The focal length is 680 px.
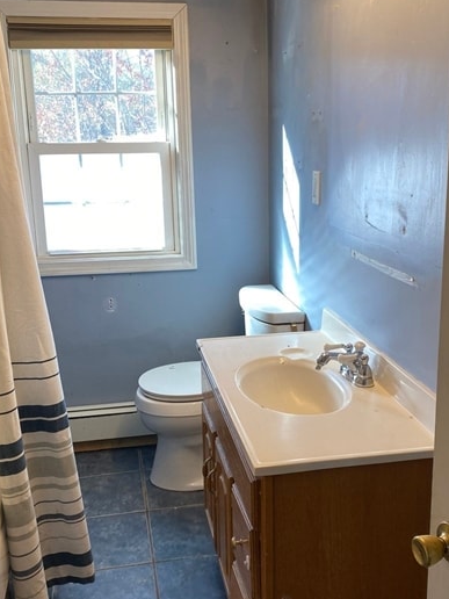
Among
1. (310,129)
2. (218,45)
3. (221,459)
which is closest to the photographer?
(221,459)

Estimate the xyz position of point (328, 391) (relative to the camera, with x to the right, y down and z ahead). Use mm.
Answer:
(307, 271, 1983)

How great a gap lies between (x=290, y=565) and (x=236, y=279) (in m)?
1.87

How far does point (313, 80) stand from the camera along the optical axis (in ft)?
7.91

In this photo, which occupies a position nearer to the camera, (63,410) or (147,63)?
(63,410)

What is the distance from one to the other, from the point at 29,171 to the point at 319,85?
1403 millimetres

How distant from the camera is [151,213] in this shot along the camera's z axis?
3.23 m

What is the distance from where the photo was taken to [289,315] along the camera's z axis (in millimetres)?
2637

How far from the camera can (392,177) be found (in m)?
1.78

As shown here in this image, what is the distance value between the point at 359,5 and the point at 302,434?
1.23 m

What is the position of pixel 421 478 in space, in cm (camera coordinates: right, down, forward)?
(46, 41, 155)

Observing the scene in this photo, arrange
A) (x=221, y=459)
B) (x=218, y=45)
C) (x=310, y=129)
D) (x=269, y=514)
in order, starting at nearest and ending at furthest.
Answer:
1. (x=269, y=514)
2. (x=221, y=459)
3. (x=310, y=129)
4. (x=218, y=45)

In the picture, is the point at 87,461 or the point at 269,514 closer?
the point at 269,514

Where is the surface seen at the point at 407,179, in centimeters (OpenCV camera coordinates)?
(46, -30, 170)

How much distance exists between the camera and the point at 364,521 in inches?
61.0

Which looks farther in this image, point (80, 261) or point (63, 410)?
point (80, 261)

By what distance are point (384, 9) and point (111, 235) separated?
5.84 feet

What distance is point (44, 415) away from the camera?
2.00 meters

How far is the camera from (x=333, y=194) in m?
2.26

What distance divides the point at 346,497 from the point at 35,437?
3.21ft

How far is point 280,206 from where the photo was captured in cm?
300

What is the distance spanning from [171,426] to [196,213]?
100 centimetres

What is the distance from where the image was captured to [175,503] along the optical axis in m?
2.81
